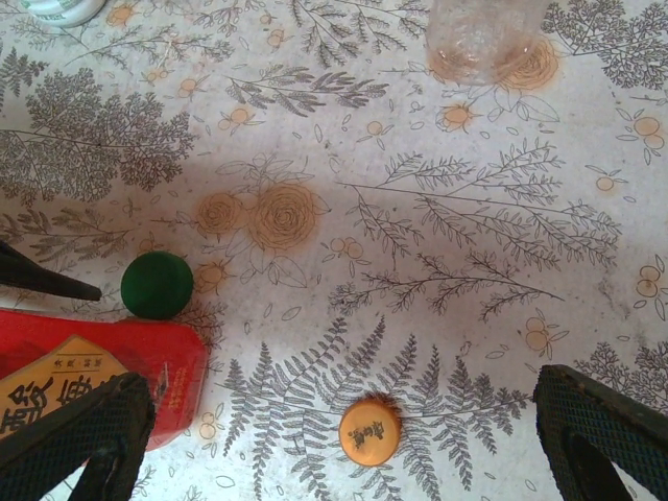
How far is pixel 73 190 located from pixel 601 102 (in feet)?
1.088

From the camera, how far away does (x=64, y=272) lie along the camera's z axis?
253mm

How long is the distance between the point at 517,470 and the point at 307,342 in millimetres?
119

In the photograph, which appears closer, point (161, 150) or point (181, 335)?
point (181, 335)

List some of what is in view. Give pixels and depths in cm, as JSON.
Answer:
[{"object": "table", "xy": [438, 251], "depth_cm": 22.2}, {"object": "orange cap", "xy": [370, 430], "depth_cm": 19.3}]

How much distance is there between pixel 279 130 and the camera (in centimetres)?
25.6

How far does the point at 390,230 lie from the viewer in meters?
0.229

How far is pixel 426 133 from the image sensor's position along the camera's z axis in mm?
241

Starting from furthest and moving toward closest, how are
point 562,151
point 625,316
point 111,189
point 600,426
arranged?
point 111,189
point 562,151
point 625,316
point 600,426

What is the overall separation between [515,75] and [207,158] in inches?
7.72

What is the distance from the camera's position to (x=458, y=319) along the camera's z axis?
0.212 m

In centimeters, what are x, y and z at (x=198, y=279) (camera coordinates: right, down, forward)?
(-8.0, 1.5, 23.9)

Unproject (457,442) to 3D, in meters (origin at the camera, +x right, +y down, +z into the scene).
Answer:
(0.060, 0.092, 0.198)

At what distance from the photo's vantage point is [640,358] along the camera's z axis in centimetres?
19.5

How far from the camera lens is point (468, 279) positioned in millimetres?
216

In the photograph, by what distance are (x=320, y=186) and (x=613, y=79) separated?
18.0 centimetres

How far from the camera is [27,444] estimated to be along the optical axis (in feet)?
0.201

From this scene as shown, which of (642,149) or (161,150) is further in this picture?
(161,150)
